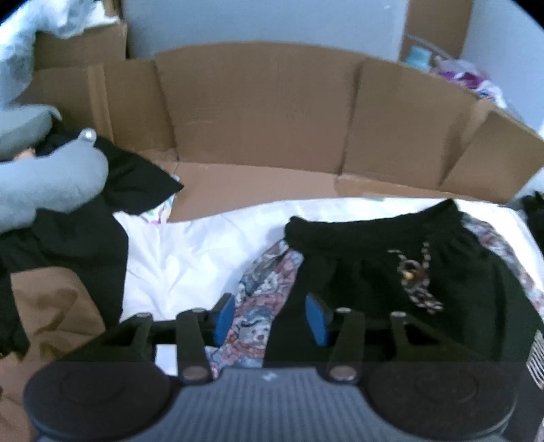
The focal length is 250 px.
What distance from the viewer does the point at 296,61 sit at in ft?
0.88

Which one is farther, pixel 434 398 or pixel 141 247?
pixel 141 247

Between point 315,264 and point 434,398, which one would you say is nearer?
point 434,398

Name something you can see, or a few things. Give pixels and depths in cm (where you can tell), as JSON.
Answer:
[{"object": "bear-print cloth", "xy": [258, 306], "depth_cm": 22.7}, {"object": "cardboard wall", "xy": [265, 112], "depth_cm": 33.6}, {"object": "brown garment", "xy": [51, 313]}, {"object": "braided drawstring", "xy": [417, 282], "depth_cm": 23.8}, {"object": "grey plush toy", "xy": [51, 184]}, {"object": "white sheet", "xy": [190, 252], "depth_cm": 27.6}]

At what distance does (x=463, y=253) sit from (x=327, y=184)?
0.24 meters

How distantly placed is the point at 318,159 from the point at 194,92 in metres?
0.22

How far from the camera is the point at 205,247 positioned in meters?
0.28

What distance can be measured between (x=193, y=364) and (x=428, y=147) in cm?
42.9

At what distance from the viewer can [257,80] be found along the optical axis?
0.29 m

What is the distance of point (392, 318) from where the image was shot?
80 millimetres

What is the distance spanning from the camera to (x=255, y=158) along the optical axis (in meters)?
0.40

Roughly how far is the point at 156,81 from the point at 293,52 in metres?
0.20

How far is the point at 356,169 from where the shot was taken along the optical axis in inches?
15.64

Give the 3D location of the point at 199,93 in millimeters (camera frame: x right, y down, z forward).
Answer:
(-109, -201, 309)

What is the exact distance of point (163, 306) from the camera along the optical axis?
236 millimetres

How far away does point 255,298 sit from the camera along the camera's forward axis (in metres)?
0.23

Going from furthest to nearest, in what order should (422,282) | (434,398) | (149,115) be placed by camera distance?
(149,115), (422,282), (434,398)

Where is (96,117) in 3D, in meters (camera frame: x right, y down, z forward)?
(-0.297, -0.189, 0.299)
